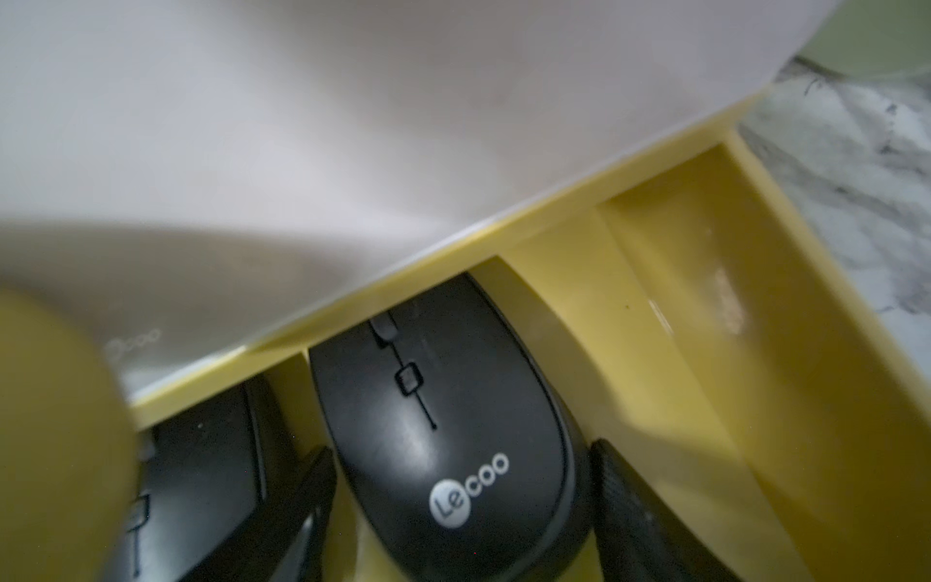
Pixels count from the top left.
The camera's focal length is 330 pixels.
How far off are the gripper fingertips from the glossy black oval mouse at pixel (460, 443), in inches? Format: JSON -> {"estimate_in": 0.7}
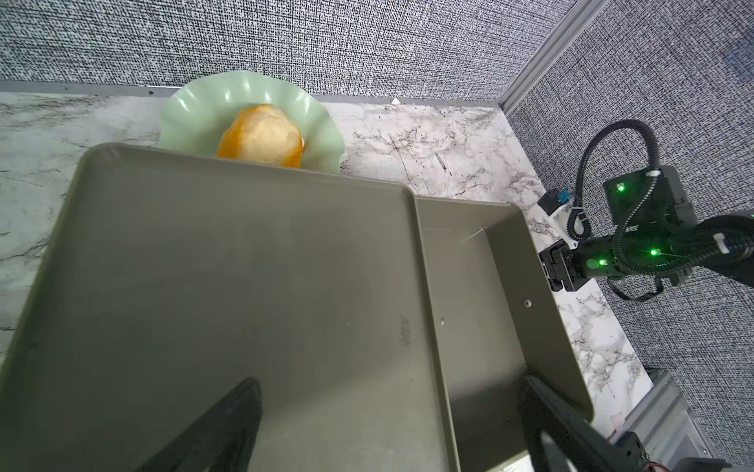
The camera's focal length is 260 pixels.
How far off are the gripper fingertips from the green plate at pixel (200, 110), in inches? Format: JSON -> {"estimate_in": 16.2}
